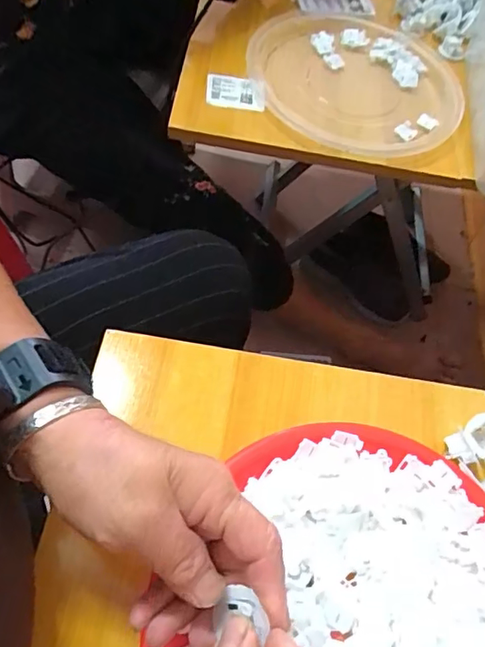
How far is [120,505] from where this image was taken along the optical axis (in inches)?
8.82

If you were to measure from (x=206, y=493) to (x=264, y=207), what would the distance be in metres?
0.981

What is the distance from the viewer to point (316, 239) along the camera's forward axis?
91.7 centimetres

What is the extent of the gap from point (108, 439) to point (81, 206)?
0.764m

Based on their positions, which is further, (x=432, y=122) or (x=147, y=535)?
(x=432, y=122)

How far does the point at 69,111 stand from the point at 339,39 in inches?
13.49

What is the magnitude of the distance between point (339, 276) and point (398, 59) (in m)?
0.495

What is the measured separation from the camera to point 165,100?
33.91 inches

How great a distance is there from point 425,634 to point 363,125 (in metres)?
0.453

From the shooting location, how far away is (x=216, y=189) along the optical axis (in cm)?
72.5

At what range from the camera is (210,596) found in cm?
24.2

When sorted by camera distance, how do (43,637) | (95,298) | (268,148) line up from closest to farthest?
(43,637) < (95,298) < (268,148)

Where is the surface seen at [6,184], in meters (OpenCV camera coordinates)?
(-0.384, -0.227, 0.904)

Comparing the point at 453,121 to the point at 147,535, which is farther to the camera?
the point at 453,121

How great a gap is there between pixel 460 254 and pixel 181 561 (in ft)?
3.886

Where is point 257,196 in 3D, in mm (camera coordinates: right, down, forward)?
(37, -277, 1154)

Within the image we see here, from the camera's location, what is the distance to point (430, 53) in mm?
618

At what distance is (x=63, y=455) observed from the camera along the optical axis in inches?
9.45

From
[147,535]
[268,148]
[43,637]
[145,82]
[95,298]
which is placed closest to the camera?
[147,535]

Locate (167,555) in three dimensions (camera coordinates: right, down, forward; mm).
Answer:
(-32, 99, 225)

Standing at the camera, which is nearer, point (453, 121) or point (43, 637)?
point (43, 637)

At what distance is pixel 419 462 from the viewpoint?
1.109ft

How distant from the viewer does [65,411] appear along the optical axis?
0.852ft
